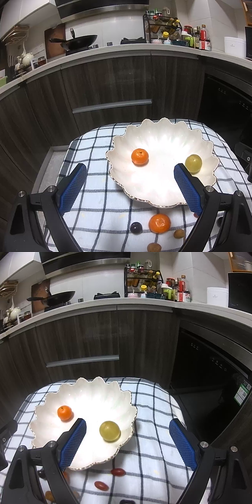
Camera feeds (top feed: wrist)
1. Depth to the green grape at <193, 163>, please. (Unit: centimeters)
about 24.8 centimeters
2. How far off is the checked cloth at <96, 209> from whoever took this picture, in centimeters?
about 21.9 centimeters
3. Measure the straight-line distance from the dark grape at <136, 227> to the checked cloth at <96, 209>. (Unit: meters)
about 0.103 meters
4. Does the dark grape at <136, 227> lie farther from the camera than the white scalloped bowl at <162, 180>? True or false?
false
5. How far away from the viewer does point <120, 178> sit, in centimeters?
about 24.9 centimeters
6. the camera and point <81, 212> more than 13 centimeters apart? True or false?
true
